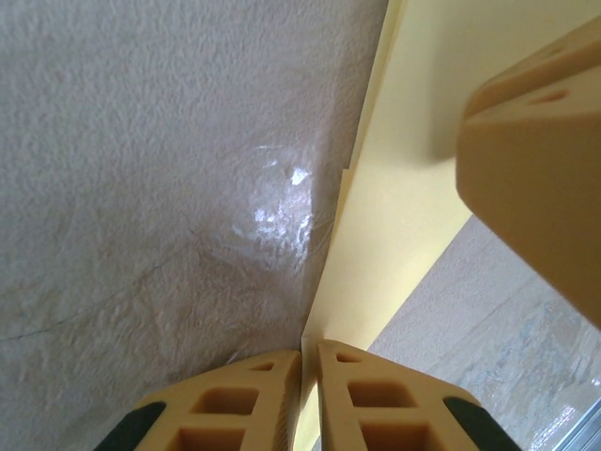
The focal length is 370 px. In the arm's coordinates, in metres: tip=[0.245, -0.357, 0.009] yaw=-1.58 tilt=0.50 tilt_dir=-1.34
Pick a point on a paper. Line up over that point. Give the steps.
Paper: at (404, 213)
Where the gripper would land: (299, 356)
Error right in the image: about 0.025 m
Error up in the image: about 0.036 m
Image right, in the arm's axes = (cos(yaw), sin(yaw)) = (cos(-1.58), sin(-1.58)) = (-0.009, -1.000)
Image up, in the arm's axes = (-sin(yaw), cos(yaw)) = (1.000, -0.009)
Move = error right * image right + error up * image up = 0.025 * (-0.009, -1.000) + 0.036 * (1.000, -0.009) = (0.036, -0.025) m
Target = tip + move = (0.245, -0.357) + (0.036, -0.025) = (0.281, -0.382) m
Distance to move = sqrt(0.036^2 + (-0.025)^2) = 0.044 m
Already lined up (within 0.02 m)? 0.044 >= 0.02, so no
